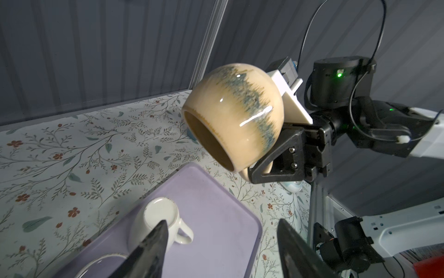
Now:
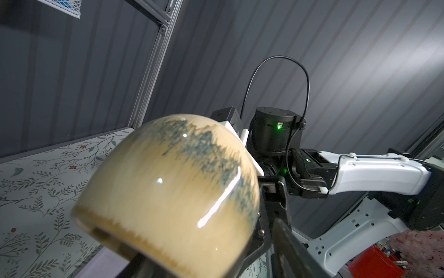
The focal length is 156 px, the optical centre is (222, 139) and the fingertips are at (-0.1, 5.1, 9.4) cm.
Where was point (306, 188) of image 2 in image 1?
[377, 138]
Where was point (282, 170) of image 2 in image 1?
[350, 125]
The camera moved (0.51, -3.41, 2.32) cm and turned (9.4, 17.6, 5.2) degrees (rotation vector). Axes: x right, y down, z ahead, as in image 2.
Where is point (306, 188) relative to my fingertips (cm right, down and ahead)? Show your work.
Match in image 1: (377, 138)
Lens distortion: small, but non-square pixels can throw off triangulation
Depth ≈ 23.8 cm
Right of the camera ≈ 12.9 cm
Down from the camera ≈ 7.1 cm
Offset = (right, down, depth) − fingertips = (12.9, 7.1, 23.8) − (-0.1, 5.1, 9.4) = (13.0, 2.0, 14.4) cm
Between the fingers? no
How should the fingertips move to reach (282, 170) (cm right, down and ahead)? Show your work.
Match in image 1: (350, 125)
Lens distortion: small, but non-square pixels can throw off triangulation
Depth ≈ 24.8 cm
Right of the camera ≈ 9.6 cm
Down from the camera ≈ 4.7 cm
Offset = (right, down, depth) − fingertips = (9.6, 4.7, 24.8) − (-0.1, 5.1, 9.4) = (9.7, -0.4, 15.4) cm
Between the fingers? no
